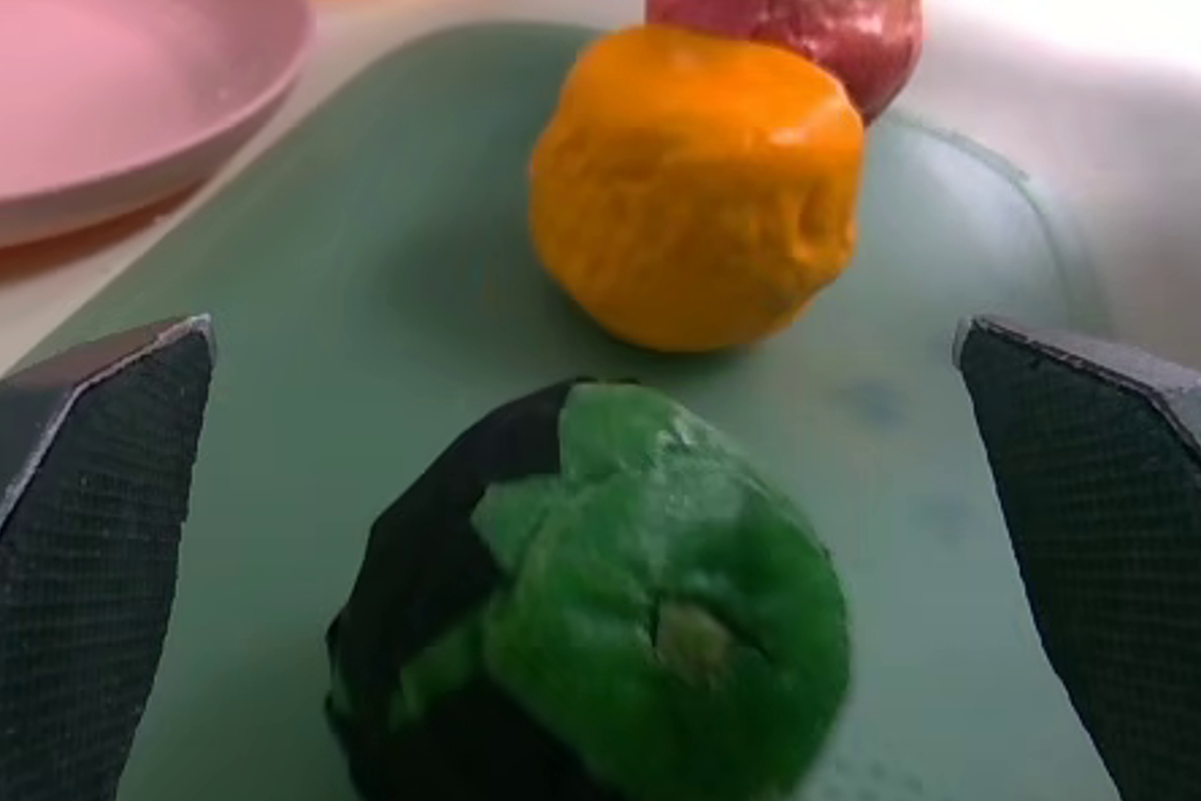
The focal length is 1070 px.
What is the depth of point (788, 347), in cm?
23.3
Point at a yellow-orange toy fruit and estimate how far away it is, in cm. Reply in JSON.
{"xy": [696, 163], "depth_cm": 19.3}
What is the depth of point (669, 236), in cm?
19.8
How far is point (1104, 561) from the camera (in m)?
0.077
